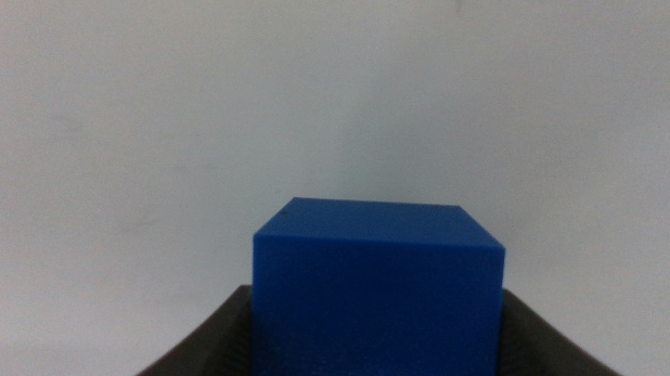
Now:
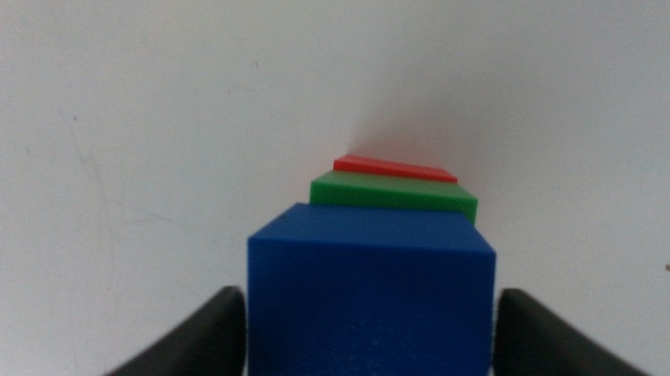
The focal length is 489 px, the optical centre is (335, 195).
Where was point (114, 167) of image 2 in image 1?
out of view
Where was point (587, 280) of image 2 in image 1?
out of view
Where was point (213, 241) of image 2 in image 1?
out of view
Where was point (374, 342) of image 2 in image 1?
moved
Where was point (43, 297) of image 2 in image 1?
out of view
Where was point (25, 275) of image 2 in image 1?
out of view
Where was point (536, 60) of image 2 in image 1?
out of view
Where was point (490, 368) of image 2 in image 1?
on the gripper
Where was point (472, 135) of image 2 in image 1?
out of view
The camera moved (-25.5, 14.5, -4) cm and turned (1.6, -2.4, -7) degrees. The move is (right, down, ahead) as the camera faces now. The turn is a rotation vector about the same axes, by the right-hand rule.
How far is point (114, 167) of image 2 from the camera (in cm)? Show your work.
Same point in image 1: out of view, so can't triangulate
Depth ≈ 24.7 cm
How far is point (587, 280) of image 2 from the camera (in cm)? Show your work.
Same point in image 1: out of view, so can't triangulate
Depth ≈ 23.0 cm
